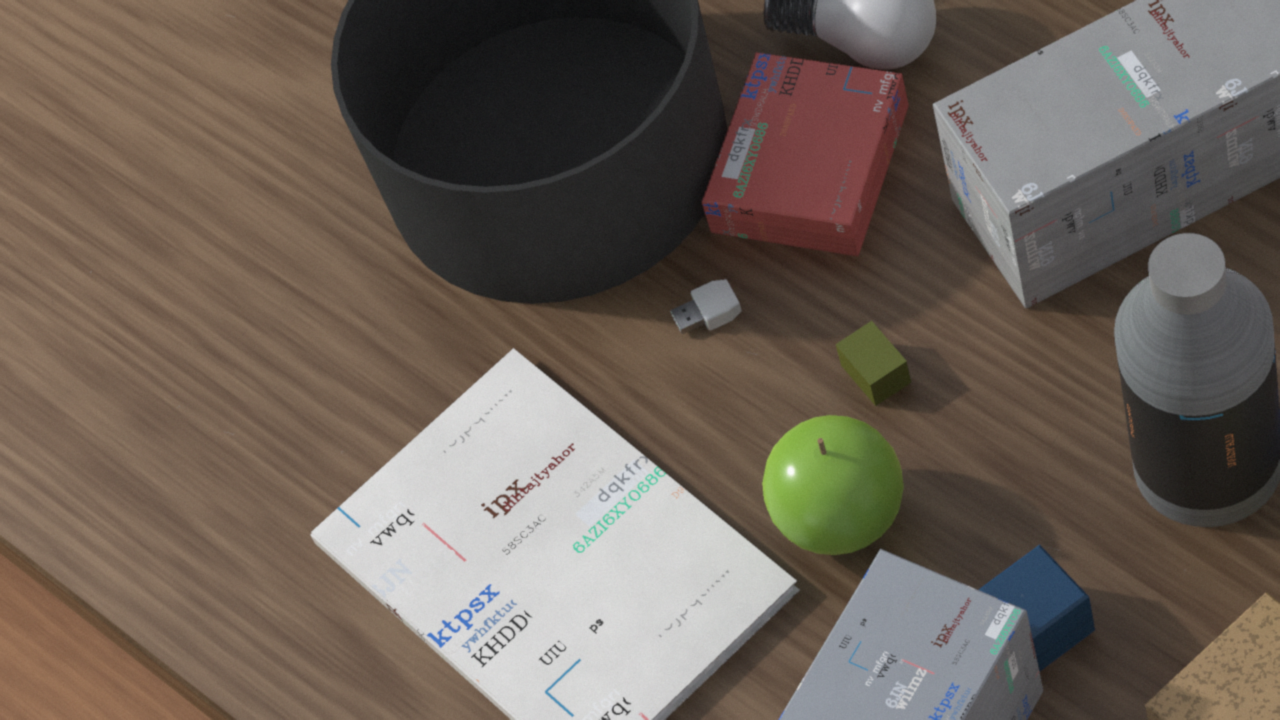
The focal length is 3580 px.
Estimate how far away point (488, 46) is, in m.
1.733
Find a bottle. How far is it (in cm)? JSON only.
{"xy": [1199, 386], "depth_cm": 143.4}
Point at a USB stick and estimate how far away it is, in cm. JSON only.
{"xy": [707, 307], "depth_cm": 162.2}
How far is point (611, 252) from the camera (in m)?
1.626
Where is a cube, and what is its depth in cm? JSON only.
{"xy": [1045, 603], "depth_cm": 148.4}
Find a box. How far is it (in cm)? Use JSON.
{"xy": [806, 154], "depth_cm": 163.5}
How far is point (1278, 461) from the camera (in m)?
1.518
